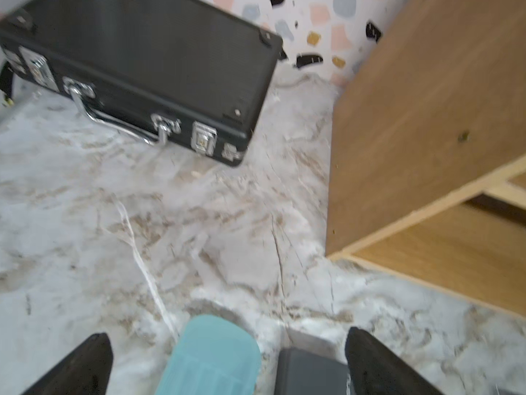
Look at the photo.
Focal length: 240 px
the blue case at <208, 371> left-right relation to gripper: left
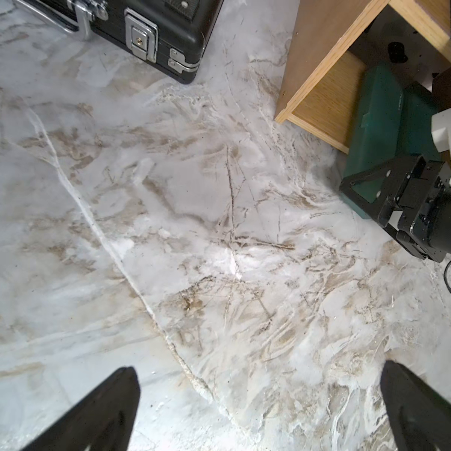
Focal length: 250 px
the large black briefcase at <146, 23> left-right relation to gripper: left
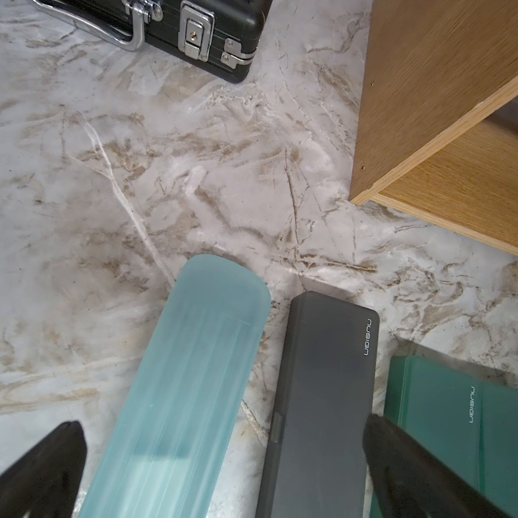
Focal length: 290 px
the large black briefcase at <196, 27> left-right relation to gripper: left
